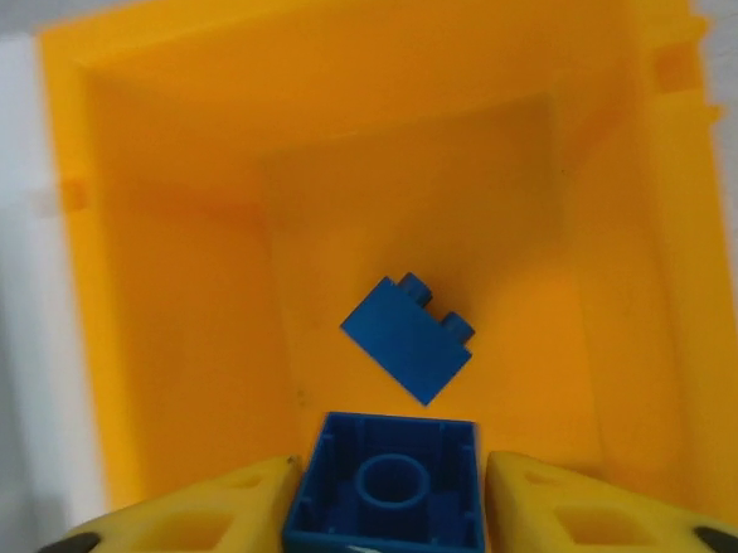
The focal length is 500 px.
fingertip approach distance the orange-yellow rectangular plastic bin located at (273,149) = 96 mm
the orange-yellow rectangular plastic bin left/right from fingers = 38 mm left
gripper-frame vertical shift to the orange-yellow rectangular plastic bin = 44 mm up
jaw tip to the blue lego located at (386,517) distance = 13 mm
